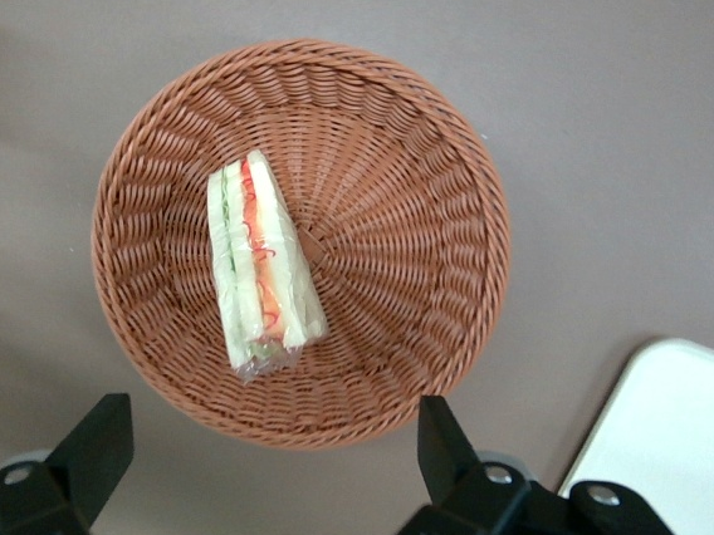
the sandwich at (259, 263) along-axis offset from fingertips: 14.1 centimeters
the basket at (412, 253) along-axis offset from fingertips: 21.8 centimeters
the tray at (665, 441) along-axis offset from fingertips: 23.0 centimeters
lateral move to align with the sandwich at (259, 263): left: 2.1 centimeters
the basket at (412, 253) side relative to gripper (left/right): right
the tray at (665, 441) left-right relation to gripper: right
